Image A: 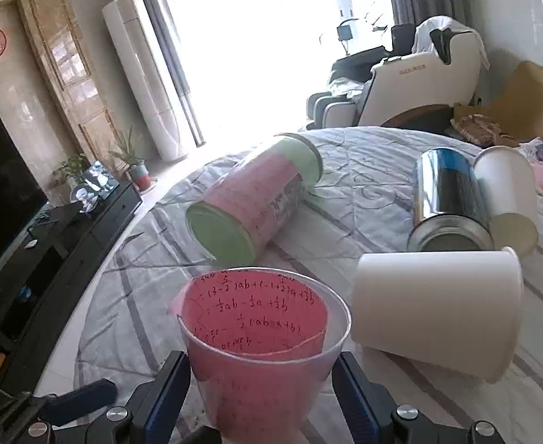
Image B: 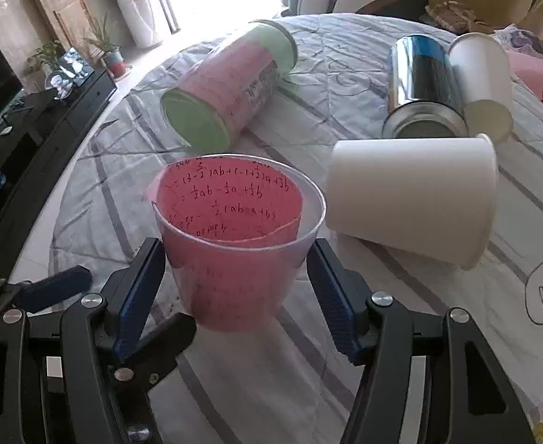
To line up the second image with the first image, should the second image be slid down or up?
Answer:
down
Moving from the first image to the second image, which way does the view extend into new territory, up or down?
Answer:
down
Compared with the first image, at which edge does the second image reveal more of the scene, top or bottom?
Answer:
bottom
